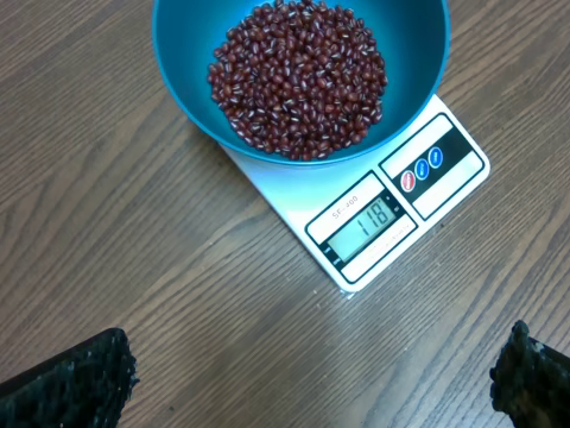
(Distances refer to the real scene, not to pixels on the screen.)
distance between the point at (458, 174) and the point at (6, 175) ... 350 millimetres
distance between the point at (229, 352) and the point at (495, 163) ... 257 millimetres
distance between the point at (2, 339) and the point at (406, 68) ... 344 millimetres
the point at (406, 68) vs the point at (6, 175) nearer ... the point at (406, 68)
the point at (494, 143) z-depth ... 303 millimetres
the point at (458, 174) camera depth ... 284 millimetres
